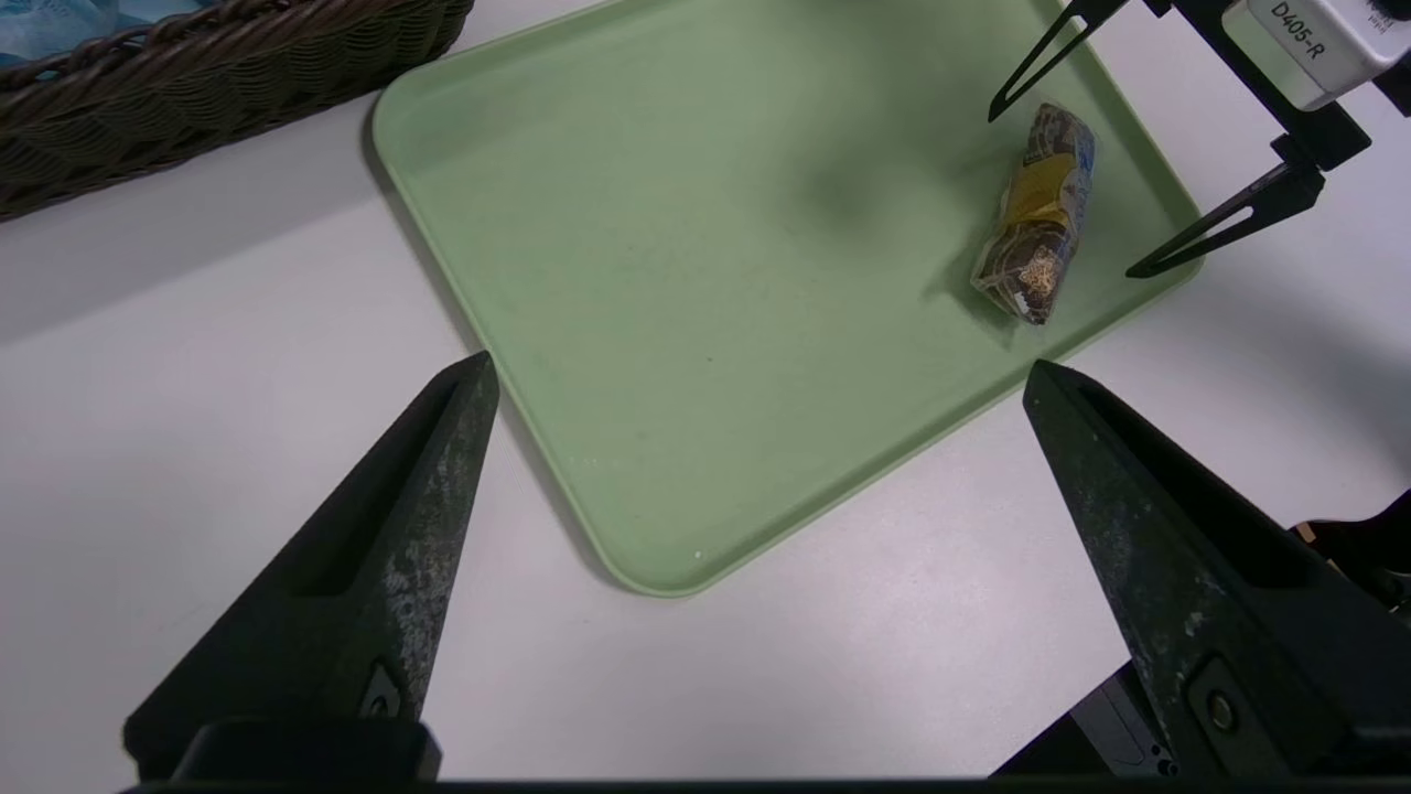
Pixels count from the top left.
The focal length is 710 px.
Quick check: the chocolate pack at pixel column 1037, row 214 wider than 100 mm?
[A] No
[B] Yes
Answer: [A] No
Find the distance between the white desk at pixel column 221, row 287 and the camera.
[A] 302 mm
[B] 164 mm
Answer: [A] 302 mm
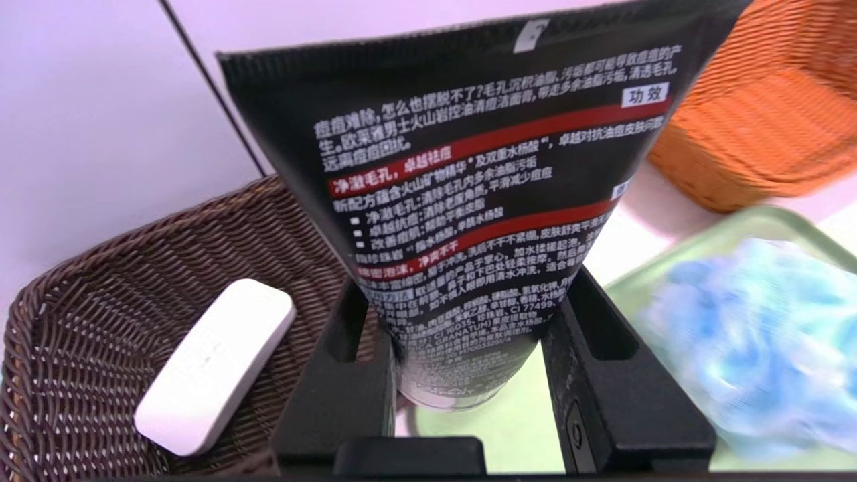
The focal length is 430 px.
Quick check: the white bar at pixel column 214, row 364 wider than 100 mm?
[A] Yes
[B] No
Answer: [B] No
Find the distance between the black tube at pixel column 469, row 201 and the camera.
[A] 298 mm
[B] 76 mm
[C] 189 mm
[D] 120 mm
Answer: [B] 76 mm
